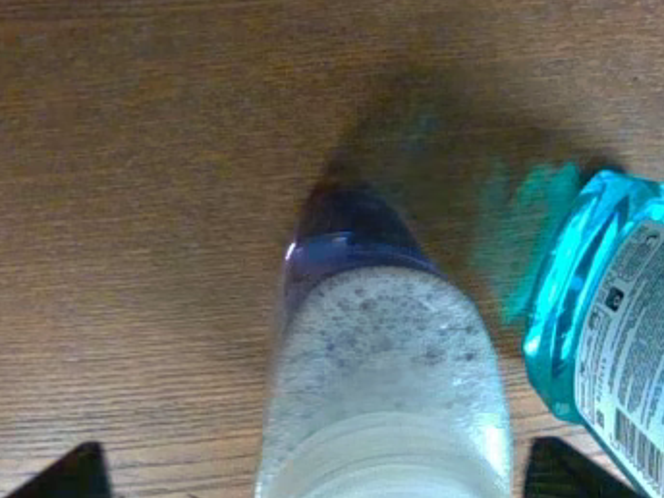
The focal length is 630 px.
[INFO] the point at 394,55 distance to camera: 19 centimeters.
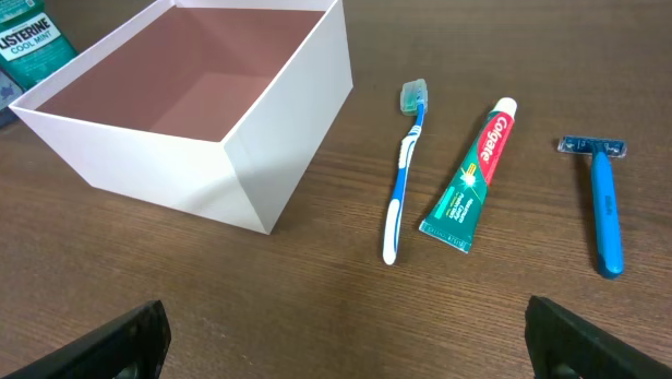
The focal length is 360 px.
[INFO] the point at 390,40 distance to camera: 42 centimeters.
